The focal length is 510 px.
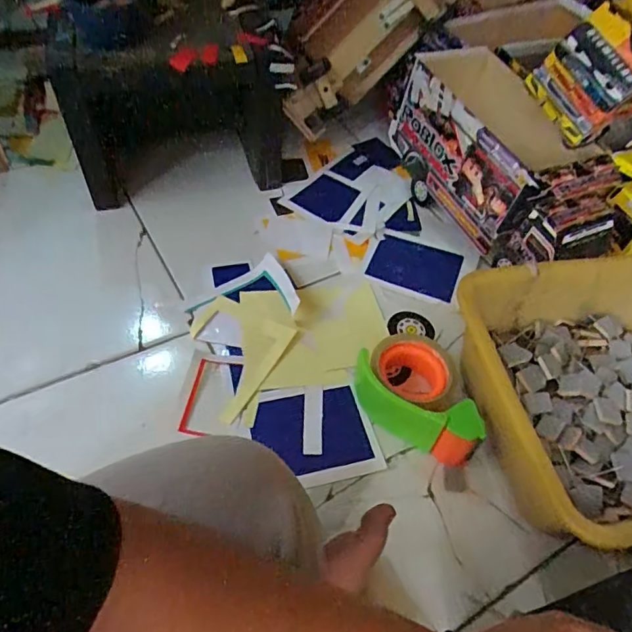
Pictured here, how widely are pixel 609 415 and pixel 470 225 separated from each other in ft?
0.984

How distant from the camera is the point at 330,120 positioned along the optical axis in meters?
0.855

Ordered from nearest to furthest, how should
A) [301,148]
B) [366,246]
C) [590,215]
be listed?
[590,215] < [366,246] < [301,148]

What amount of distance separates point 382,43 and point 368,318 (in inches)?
19.74

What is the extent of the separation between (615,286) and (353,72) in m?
0.528

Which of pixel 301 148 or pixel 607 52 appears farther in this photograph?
pixel 301 148

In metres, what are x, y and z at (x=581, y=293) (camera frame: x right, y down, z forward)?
(0.304, -0.025, 0.583)

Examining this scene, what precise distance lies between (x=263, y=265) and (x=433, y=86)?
330 millimetres

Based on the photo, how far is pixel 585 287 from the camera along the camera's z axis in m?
0.579

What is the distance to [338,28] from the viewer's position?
840 mm

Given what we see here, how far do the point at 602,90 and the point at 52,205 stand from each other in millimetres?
727

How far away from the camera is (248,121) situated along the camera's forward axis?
30.57 inches

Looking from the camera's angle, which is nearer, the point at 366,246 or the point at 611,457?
the point at 611,457

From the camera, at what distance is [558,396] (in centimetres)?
49.9

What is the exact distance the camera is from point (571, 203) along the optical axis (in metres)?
0.605

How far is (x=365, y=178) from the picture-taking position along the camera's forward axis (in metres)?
0.833

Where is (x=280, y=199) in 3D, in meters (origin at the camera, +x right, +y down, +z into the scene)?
(-0.054, -0.180, 0.786)

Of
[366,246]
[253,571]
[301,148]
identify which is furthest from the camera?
[301,148]

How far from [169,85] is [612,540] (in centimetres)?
70.2

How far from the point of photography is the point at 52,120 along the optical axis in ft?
2.644

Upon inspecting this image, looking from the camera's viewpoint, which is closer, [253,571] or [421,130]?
[253,571]

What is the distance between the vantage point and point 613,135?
59.9cm

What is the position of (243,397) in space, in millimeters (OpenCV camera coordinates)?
(-79, 89, 557)
